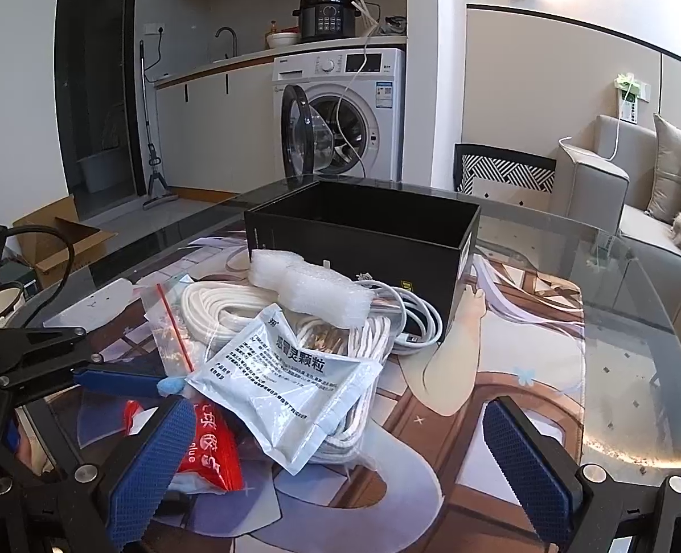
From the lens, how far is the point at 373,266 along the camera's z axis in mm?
245

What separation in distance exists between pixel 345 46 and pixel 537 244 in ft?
4.050

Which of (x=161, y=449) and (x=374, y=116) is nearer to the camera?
(x=161, y=449)

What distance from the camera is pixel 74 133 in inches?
87.82

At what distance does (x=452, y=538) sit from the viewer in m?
0.119

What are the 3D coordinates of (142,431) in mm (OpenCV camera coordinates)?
(-55, 42, 78)

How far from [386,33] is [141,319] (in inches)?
58.46

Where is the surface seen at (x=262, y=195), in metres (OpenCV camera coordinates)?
(-0.145, -0.152, 0.628)

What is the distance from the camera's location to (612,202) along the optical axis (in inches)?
31.04

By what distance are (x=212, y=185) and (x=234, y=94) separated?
63.2cm

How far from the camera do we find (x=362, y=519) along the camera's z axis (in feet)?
0.432

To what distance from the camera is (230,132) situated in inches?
71.66

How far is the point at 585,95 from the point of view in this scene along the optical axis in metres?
1.209

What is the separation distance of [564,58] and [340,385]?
1.865 metres

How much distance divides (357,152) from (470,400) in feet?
4.394

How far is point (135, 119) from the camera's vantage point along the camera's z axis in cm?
192.5

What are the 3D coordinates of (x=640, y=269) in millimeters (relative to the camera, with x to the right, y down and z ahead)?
(440, -21, 373)

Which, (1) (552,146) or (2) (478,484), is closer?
(2) (478,484)

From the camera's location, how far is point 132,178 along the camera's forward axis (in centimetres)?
214.9

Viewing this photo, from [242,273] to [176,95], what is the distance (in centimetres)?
218.5

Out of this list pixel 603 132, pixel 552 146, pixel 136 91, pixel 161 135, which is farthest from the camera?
pixel 161 135

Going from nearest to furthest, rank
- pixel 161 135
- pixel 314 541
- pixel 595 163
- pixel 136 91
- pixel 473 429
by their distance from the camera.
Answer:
pixel 314 541
pixel 473 429
pixel 595 163
pixel 136 91
pixel 161 135

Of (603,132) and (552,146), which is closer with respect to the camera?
(603,132)
